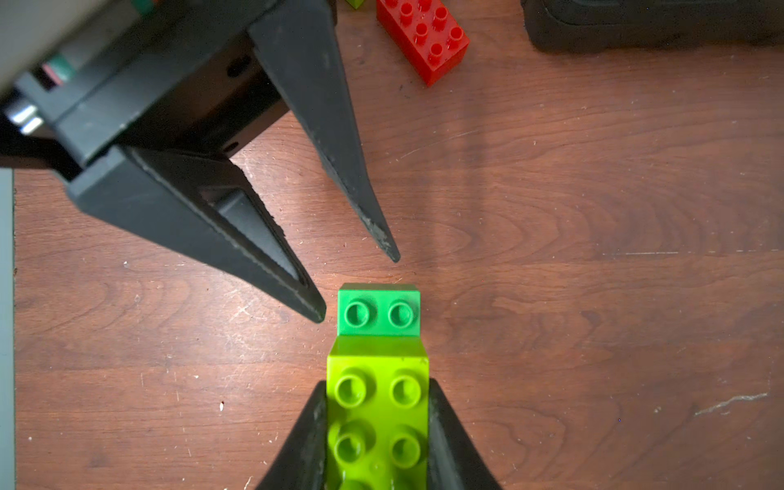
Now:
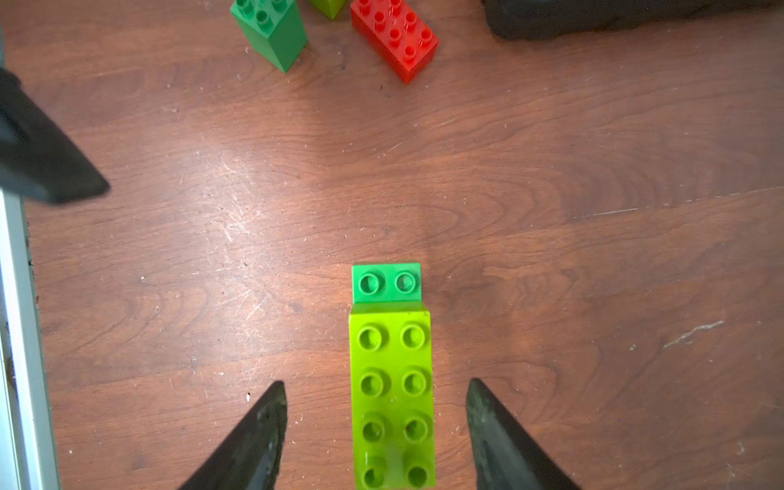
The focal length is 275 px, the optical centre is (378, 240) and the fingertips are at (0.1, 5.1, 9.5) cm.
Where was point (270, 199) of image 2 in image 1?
[269, 194]
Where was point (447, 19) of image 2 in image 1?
[481, 20]
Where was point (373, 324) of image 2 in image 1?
[358, 370]
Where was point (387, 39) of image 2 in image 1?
[412, 34]
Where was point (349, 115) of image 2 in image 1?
[362, 113]
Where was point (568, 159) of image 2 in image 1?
[602, 187]
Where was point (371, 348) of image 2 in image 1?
[352, 401]
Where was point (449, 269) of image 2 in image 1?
[456, 295]
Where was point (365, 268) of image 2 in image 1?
[354, 294]
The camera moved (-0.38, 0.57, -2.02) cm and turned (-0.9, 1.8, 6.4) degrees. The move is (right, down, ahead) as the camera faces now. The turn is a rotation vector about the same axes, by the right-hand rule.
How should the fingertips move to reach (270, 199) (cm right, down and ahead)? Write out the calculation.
In image 1: (269, 194)
Lens distortion: small
Corrected for the turn = (269, 194) rotated by (0.9, -1.8, -6.4) degrees = (254, 202)
Parallax in x = 254 - 270 = -16 px
Pixels from centre = 254 - 378 = -124 px
Depth = (focal length * move right - pixels from centre * move ahead) / parallax = (275 * (-0.38) - (-124) * (-2.02)) / (-16) = (-104.5 - 250.48) / (-16) = -354.98 / (-16) = 22.2 cm
Right of the camera: about -8.6 cm
Down from the camera: about -3.1 cm
Offset = (right, down, depth) - fingertips = (-8.6, -3.1, 22.2) - (0.1, 5.1, 9.5) = (-8.7, -8.2, 12.7) cm
Between the fingers? no
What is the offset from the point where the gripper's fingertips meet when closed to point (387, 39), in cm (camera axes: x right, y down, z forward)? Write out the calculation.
In image 1: (412, 34)
Lens distortion: small
Corrected for the turn = (412, 34) rotated by (0.9, -1.8, -6.4) degrees = (380, 26)
Parallax in y = 26 - 39 = -13 px
Pixels from centre = 26 - 240 = -214 px
Depth = (focal length * move down - pixels from centre * move ahead) / parallax = (275 * 0.57 - (-214) * (-2.02)) / (-13) = (156.75 - 432.28) / (-13) = -275.53 / (-13) = 21.2 cm
Right of the camera: about 0.7 cm
Down from the camera: about -14.5 cm
Offset = (right, down, depth) - fingertips = (0.7, -14.5, 21.2) - (0.1, 5.1, 9.5) = (0.6, -19.6, 11.7) cm
Between the fingers? no
